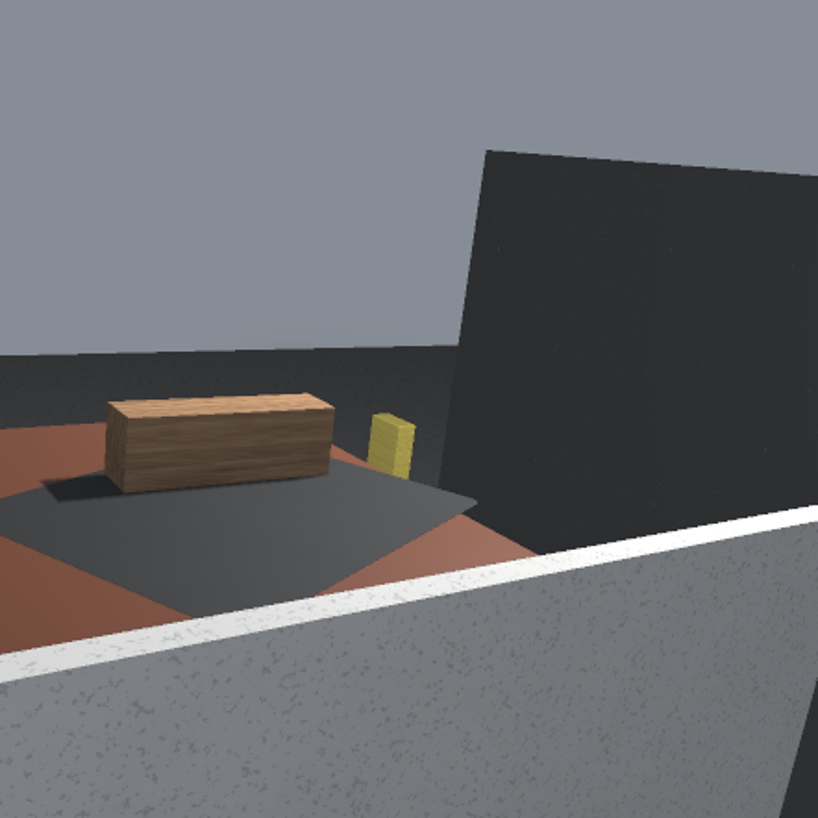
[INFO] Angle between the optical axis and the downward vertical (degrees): 76
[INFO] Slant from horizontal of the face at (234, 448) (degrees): 90
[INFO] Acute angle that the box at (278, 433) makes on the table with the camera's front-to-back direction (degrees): 53
